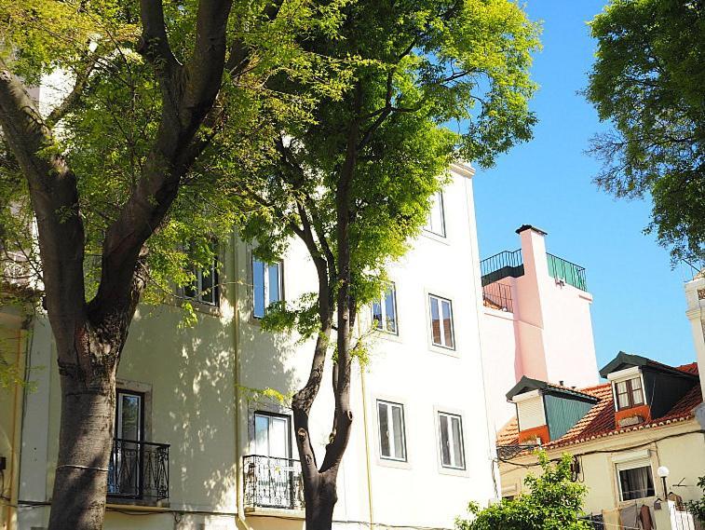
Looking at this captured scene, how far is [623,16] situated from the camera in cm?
1702

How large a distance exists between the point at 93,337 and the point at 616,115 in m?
9.91

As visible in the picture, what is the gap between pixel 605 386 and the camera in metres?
35.3

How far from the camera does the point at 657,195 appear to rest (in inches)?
688

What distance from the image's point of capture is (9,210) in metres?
14.5

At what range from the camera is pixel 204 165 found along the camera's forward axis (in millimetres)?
14258

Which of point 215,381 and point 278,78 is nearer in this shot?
point 278,78

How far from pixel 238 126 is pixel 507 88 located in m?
5.66

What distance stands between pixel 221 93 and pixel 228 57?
2.66 feet

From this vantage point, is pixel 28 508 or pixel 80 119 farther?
pixel 28 508

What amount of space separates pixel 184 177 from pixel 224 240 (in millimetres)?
4732

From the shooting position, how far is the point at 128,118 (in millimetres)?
13195

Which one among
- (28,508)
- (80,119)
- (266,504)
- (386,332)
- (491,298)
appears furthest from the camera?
(491,298)

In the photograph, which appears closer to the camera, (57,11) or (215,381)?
(57,11)

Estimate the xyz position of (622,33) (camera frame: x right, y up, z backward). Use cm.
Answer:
(463, 397, -1712)

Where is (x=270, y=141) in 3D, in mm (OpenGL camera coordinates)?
(-1223, 1848, -14922)

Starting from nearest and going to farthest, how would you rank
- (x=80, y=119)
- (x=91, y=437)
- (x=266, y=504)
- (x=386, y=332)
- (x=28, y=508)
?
1. (x=91, y=437)
2. (x=80, y=119)
3. (x=28, y=508)
4. (x=266, y=504)
5. (x=386, y=332)

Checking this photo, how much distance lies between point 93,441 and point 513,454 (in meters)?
23.5

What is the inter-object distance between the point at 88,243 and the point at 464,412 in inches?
543

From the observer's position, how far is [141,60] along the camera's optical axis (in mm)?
13148

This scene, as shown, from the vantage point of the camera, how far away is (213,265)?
18.9 meters

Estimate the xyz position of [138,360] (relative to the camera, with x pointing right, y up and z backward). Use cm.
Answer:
(-401, -180, -1872)

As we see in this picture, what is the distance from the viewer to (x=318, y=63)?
15117mm
